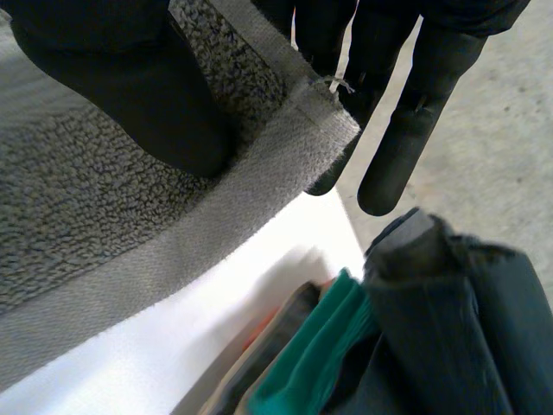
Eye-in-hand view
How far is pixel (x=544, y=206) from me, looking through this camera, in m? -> 0.462
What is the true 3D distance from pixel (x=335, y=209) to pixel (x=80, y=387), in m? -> 0.438
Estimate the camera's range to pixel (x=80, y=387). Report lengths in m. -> 0.149
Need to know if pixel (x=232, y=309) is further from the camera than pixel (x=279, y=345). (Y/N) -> Y
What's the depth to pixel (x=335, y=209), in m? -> 0.540
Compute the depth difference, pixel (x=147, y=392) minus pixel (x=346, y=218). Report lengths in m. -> -0.403
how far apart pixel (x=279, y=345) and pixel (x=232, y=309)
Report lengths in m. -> 0.052
